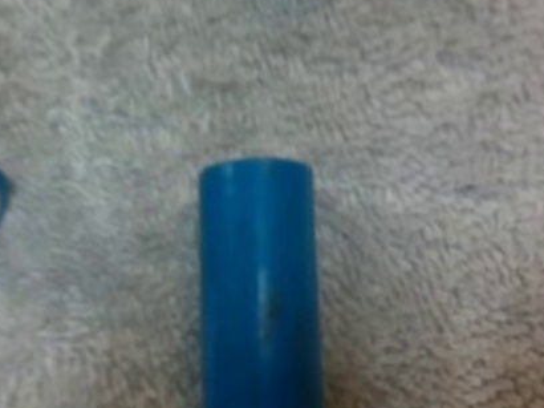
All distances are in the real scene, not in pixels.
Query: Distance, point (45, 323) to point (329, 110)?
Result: 59 mm
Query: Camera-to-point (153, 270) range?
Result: 132 mm
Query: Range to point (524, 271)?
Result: 131 mm
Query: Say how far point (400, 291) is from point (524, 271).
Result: 20 mm
